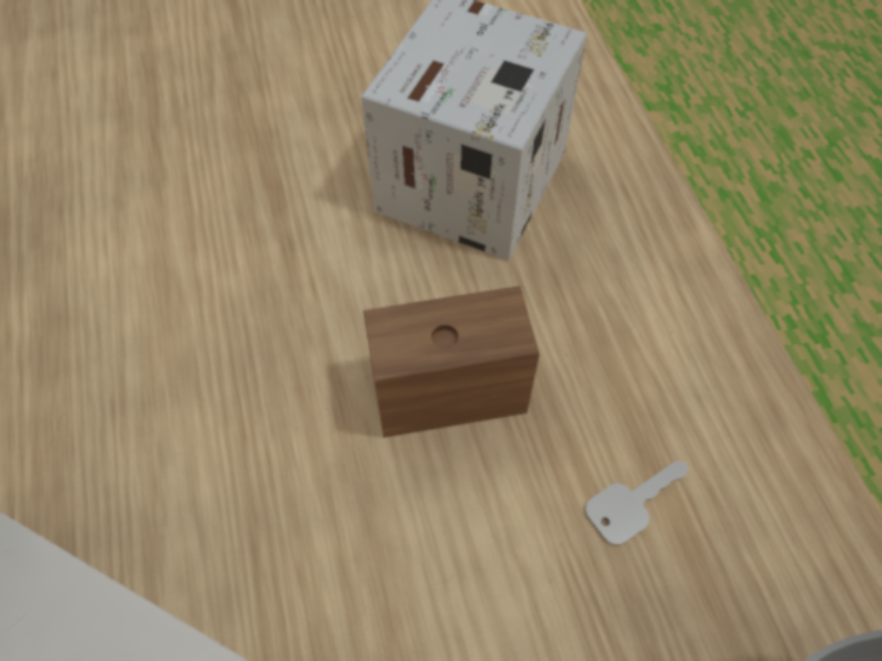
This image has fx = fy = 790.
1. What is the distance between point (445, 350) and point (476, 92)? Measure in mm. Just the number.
121
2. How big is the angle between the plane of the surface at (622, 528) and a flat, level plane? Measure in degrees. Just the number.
0
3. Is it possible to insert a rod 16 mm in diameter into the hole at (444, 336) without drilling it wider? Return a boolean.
False
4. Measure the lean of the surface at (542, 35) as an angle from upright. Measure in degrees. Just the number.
90
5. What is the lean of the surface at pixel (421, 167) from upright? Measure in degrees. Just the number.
0
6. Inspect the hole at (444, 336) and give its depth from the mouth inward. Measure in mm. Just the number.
4
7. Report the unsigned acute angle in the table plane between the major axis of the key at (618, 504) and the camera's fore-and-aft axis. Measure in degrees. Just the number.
57
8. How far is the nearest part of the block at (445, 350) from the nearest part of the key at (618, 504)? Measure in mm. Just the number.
48
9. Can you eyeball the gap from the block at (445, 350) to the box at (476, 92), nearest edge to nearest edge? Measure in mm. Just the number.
52
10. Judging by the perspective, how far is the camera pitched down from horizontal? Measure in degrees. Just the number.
59
